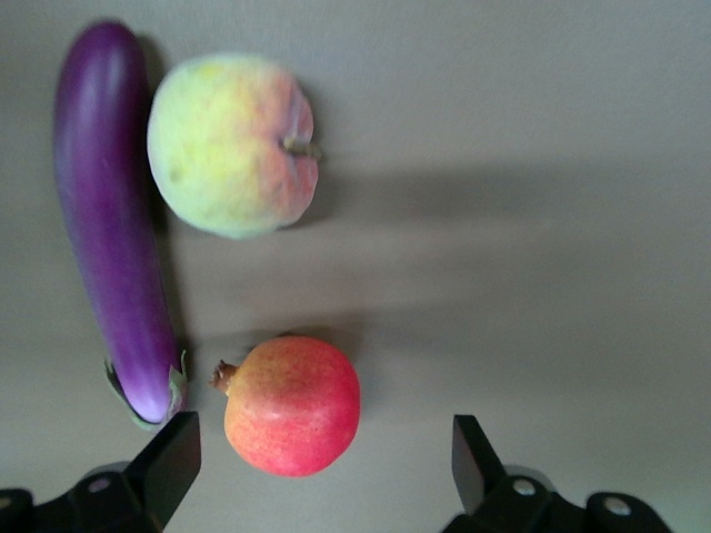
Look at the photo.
fingertips to the purple eggplant at (102, 106): 173 millimetres.
tool-frame up/down offset to the peach at (233, 156): Up 103 millimetres.
sideways offset of the red fruit at (292, 413) from fingertips: Left 22 millimetres.
forward reach from the jaw tips to the red fruit at (292, 413): 50 millimetres.
the peach at (233, 156) side relative to gripper (left/right): Left.
the peach at (233, 156) camera range: 168 millimetres.
